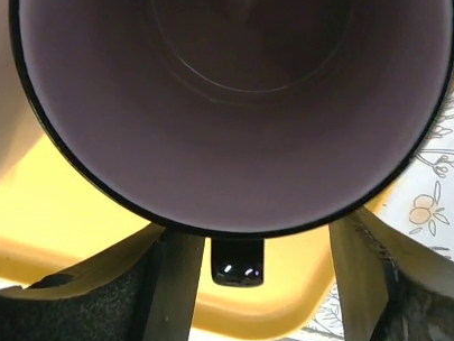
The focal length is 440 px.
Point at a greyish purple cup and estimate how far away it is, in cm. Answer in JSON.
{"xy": [232, 39], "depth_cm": 15.2}
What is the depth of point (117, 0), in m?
0.111
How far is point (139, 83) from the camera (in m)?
0.115
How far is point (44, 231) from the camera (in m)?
0.216
